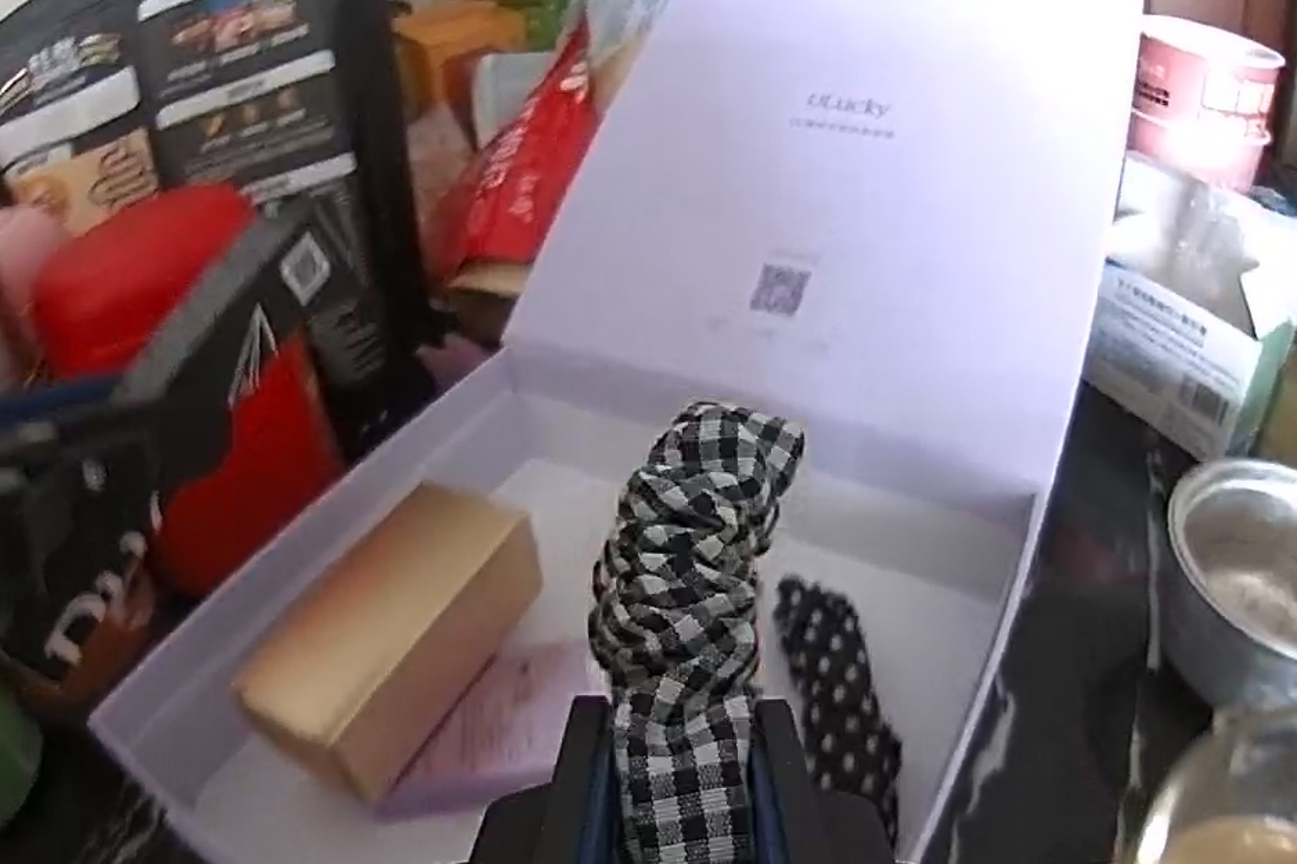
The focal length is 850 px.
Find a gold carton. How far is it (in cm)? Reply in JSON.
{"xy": [395, 633], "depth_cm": 23.3}
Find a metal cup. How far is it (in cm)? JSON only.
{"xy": [1288, 578], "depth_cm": 26.7}
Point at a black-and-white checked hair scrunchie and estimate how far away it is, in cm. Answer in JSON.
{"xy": [692, 564], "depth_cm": 12.3}
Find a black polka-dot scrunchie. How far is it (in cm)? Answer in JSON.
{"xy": [838, 675], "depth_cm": 24.6}
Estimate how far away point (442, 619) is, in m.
0.24
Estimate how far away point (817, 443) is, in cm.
29.3
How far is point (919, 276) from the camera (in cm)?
28.6
